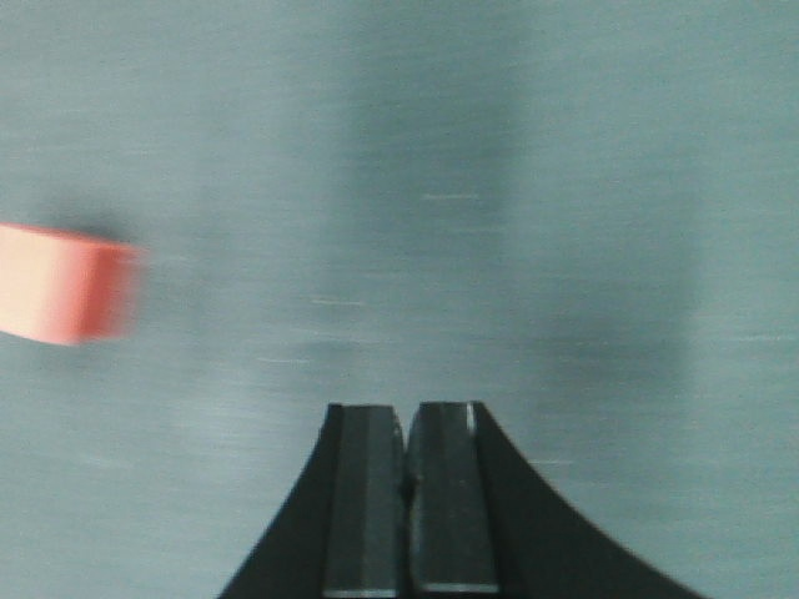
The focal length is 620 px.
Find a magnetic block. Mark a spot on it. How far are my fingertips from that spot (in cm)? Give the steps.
Where the fingertips would meet: at (398, 431), depth ≈ 12.0 cm
Magnetic block: at (68, 283), depth ≈ 21.0 cm
Forward = object depth - fingertip depth = 21.0 - 12.0 = 9.0 cm
Right of the fingertips ≈ -11.2 cm
Down from the fingertips ≈ -2.8 cm
Distance = √(forward² + right² + down²) = √(9.0² + (-11.2)² + (-2.8)²) = 14.6 cm
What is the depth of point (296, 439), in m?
0.220
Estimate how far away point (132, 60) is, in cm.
23.7
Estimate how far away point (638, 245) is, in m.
0.206
